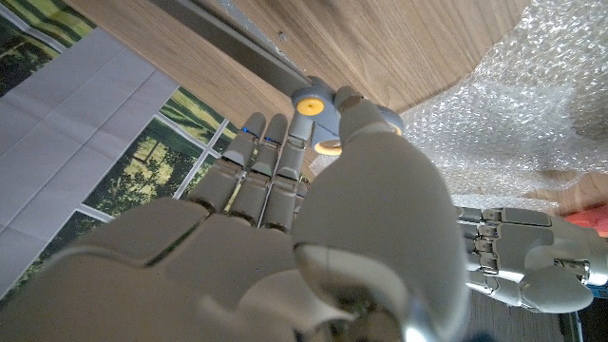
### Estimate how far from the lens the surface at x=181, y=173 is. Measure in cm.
Looks like 45.1 centimetres.

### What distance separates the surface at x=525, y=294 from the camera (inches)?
10.0 inches from the camera.

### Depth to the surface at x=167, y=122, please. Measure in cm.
About 44.6 centimetres from the camera.

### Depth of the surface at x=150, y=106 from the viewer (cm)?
That's 43.1 centimetres.

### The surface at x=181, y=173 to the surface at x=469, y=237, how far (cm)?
approx 52.6 centimetres

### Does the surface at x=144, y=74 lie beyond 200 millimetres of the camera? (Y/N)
Y

